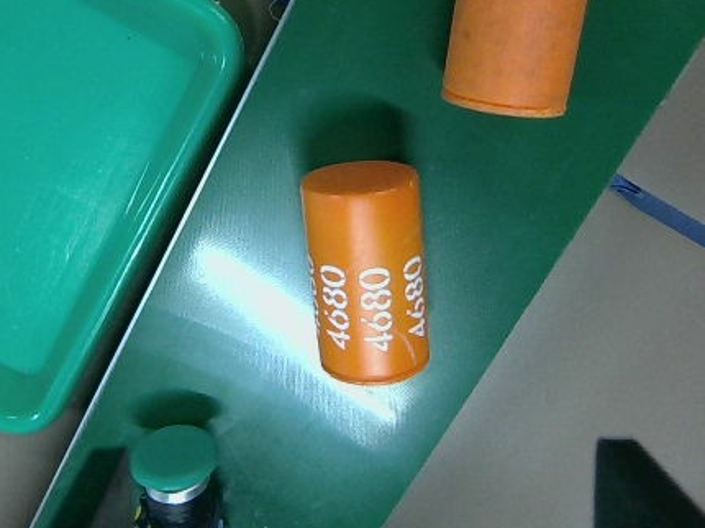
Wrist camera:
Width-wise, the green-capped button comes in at 0.038 m.
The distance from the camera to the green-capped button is 0.339 m.
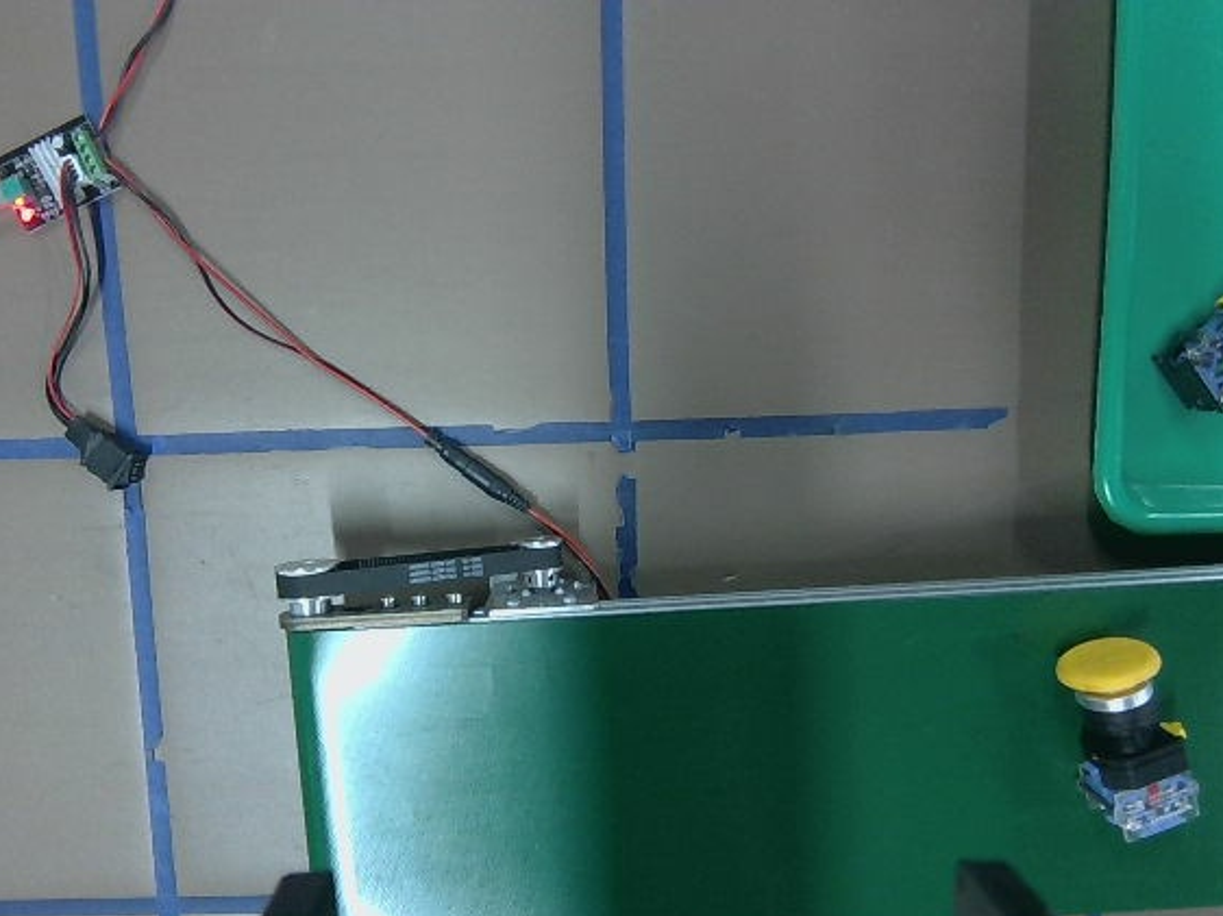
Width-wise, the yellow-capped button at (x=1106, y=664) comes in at 0.025 m.
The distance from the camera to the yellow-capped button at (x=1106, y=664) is 0.418 m.
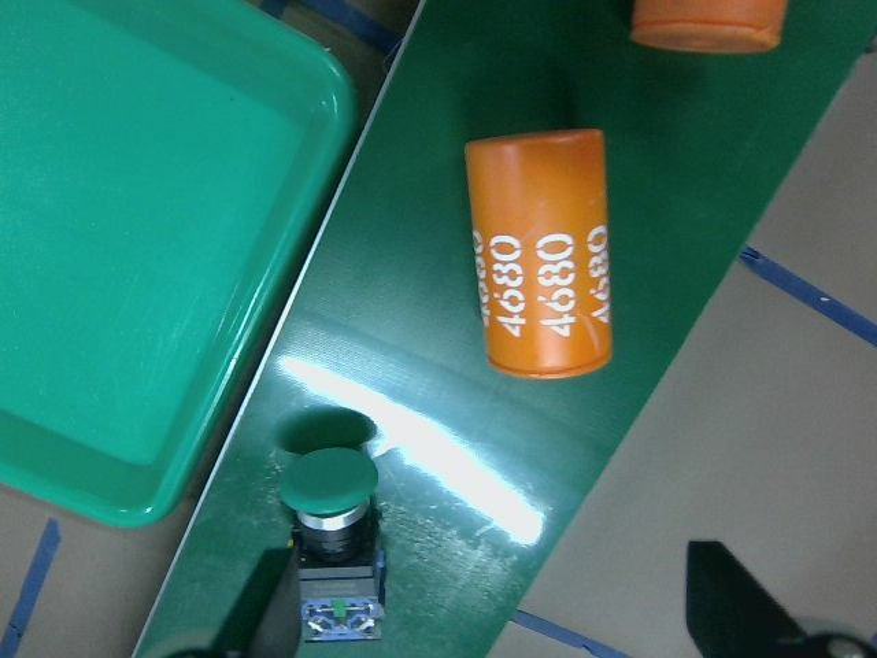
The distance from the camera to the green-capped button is 0.250 m.
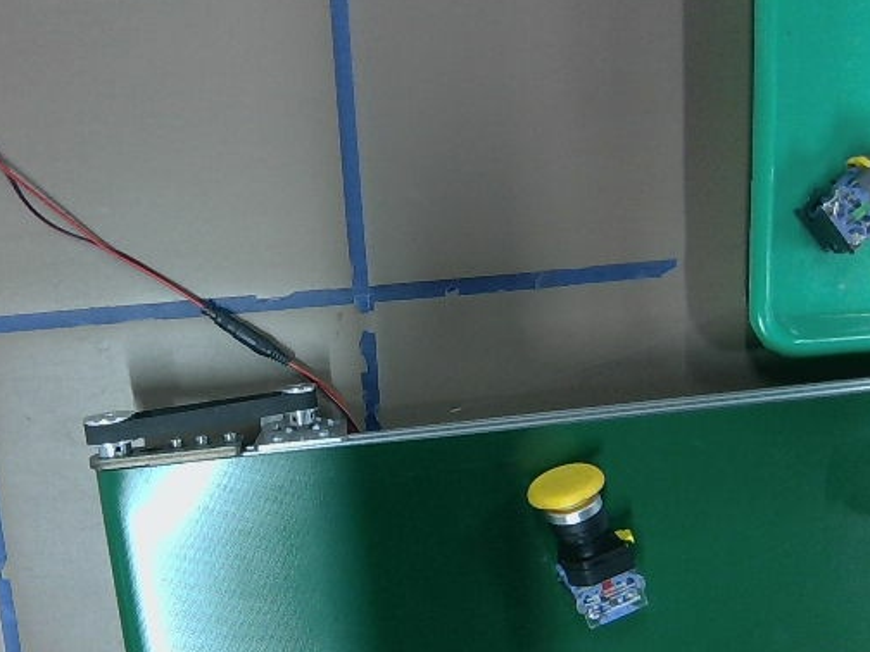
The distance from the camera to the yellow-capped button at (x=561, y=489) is 0.409 m.
